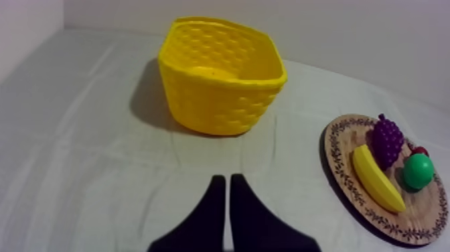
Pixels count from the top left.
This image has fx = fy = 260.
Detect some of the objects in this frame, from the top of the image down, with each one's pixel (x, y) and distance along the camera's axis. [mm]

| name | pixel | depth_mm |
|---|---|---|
| yellow basket | [219, 76] | 544 |
| purple toy grapes | [388, 141] | 439 |
| red toy cherry | [420, 149] | 438 |
| green toy fruit | [418, 170] | 376 |
| yellow toy banana | [374, 181] | 363 |
| round wooden plate | [424, 220] | 344 |

